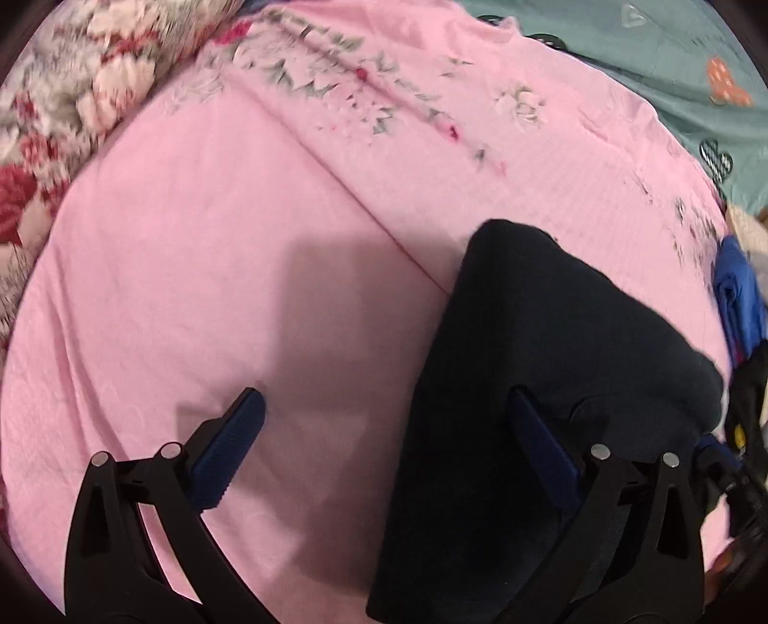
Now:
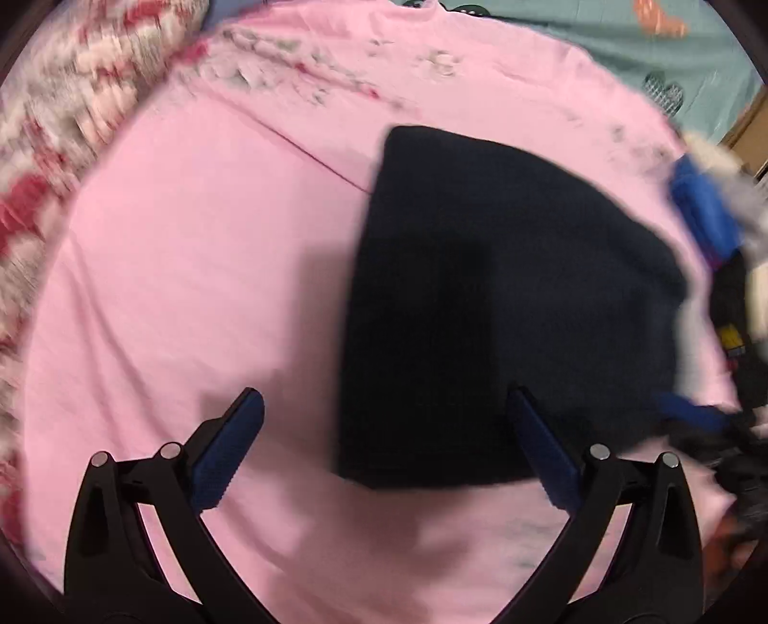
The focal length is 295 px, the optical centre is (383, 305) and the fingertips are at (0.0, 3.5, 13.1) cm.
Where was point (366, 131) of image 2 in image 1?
[439, 181]
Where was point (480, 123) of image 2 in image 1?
[567, 194]
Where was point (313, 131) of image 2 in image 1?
[370, 167]
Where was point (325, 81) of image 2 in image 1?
[389, 98]
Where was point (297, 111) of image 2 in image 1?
[351, 134]
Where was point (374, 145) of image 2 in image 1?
[452, 208]
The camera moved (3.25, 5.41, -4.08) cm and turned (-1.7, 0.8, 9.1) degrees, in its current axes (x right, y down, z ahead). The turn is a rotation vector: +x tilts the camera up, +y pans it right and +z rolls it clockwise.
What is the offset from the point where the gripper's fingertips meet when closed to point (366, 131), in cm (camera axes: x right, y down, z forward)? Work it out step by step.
Same point in image 1: (439, 181)
Lens distortion: too large to triangulate
Estimated depth ≈ 20.0 cm
Right of the camera ≈ -1.3 cm
Down from the camera ≈ -13.4 cm
Offset = (right, down, depth) − fingertips = (-1.3, -13.4, 20.0) − (0.0, 3.5, 13.1) = (-1.3, -16.9, 6.9) cm
Between the fingers? no
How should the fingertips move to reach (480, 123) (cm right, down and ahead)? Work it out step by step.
Same point in image 1: (567, 194)
Lens distortion: too large to triangulate
Estimated depth ≈ 21.9 cm
Right of the camera ≈ 8.8 cm
Down from the camera ≈ -16.4 cm
Offset = (right, down, depth) − fingertips = (8.8, -16.4, 21.9) − (0.0, 3.5, 13.1) = (8.8, -19.9, 8.8) cm
Between the fingers? no
